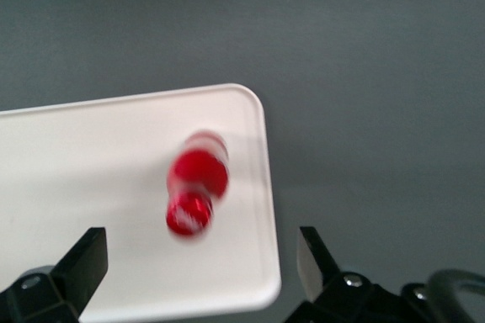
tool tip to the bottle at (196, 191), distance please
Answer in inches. 2 inches
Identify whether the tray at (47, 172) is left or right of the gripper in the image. left
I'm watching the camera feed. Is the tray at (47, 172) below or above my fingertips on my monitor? above
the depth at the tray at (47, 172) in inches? 15 inches
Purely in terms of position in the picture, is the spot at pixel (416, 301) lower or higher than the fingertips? lower
